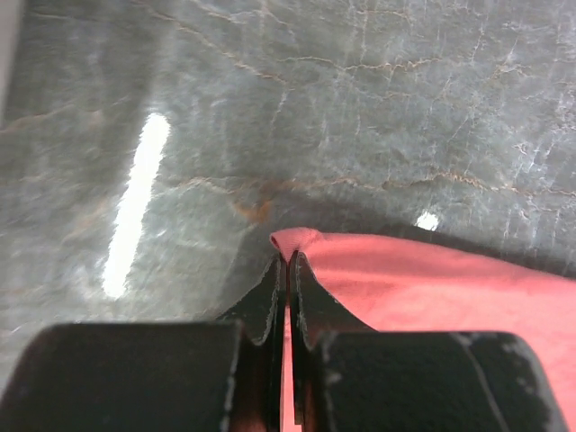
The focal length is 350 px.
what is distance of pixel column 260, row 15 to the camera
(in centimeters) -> It's about 14.9 centimeters away.
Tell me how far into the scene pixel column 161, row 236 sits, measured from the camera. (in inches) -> Around 6.8 inches.
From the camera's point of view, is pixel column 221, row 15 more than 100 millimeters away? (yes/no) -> yes
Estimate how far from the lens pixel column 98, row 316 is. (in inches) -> It's roughly 7.1 inches from the lens.
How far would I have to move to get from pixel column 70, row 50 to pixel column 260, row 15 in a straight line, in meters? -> Roughly 0.078 meters.
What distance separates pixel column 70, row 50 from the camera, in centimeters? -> 14.0 centimeters or so.
